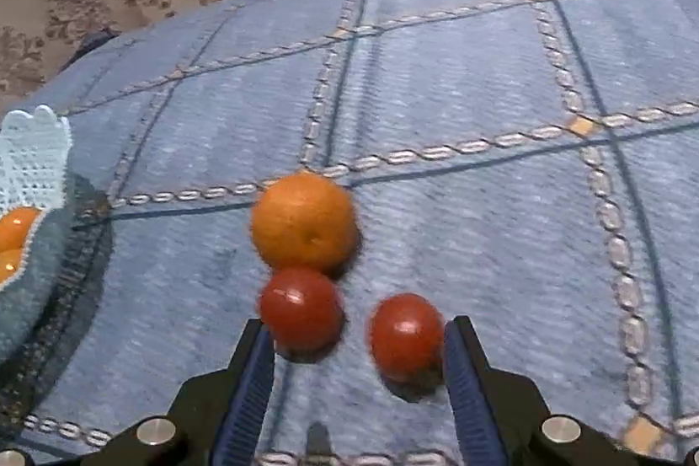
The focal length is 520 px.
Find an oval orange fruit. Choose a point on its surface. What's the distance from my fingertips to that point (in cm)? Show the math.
Where the fingertips would meet: at (362, 341), depth ≈ 12.9 cm
Oval orange fruit: at (304, 223), depth ≈ 18.0 cm
Ahead = object depth - fingertip depth = 18.0 - 12.9 = 5.1 cm
Right of the fingertips ≈ -2.0 cm
Down from the fingertips ≈ -2.8 cm
Distance = √(ahead² + right² + down²) = √(5.1² + (-2.0)² + (-2.8)²) = 6.2 cm
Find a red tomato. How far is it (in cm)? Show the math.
Location: (300, 303)
Opposite edges: (287, 268), (312, 351)
Span in pixels = √((312 - 287)² + (351 - 268)²) = 87 px
Physical span ≈ 2.9 cm
Depth = focal length · physical span / span in pixels = 520 · 2.9 / 87 = 17.3 cm
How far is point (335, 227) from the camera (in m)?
0.184
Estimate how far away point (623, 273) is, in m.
0.154
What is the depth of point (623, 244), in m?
0.161
